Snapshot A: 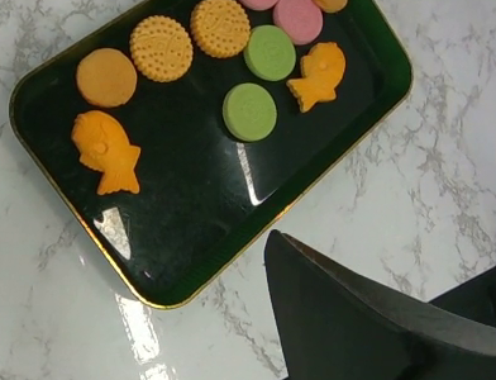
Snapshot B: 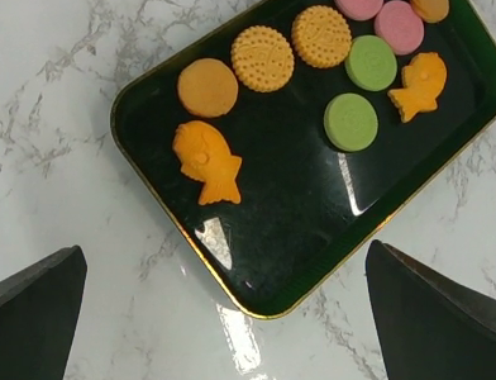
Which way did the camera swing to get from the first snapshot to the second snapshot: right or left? Left.
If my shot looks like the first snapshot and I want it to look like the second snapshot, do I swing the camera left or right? Left.
